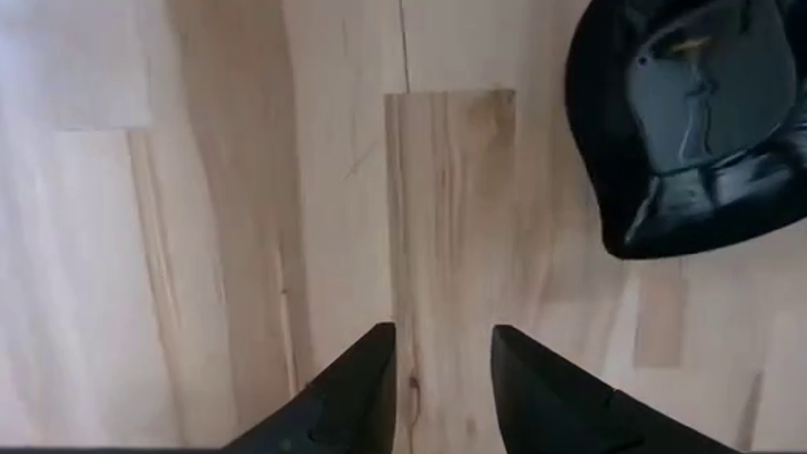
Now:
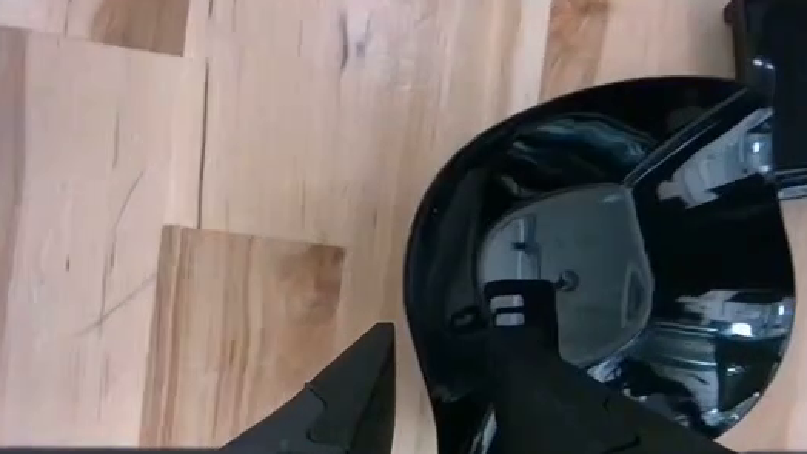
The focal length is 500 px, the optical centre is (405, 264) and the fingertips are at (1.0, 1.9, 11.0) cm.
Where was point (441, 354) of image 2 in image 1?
[602, 157]
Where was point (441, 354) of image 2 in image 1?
[602, 157]
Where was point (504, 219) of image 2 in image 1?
[651, 36]
